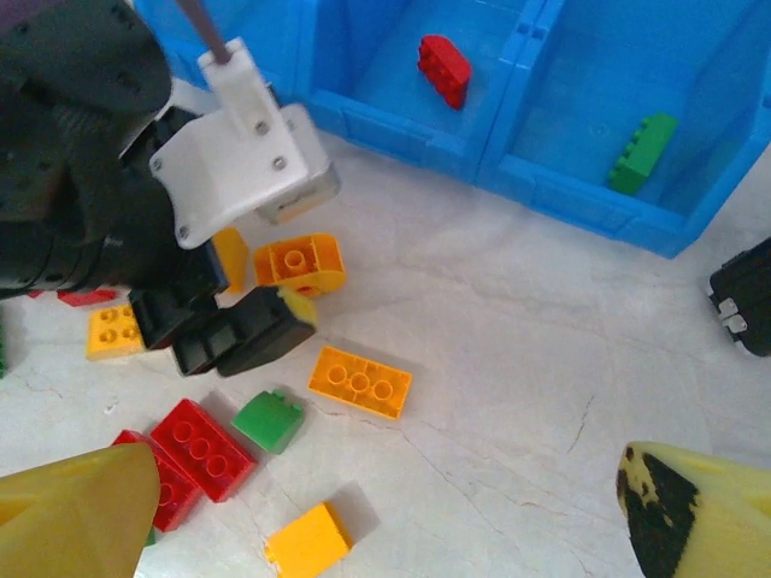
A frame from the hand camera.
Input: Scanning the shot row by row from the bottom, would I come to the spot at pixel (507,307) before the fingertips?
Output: No
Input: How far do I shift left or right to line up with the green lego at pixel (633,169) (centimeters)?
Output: Right by 19 centimeters
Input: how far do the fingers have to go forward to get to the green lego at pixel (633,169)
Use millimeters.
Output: ~292 millimeters
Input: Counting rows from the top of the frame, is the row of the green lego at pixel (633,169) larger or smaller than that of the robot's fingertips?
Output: Smaller
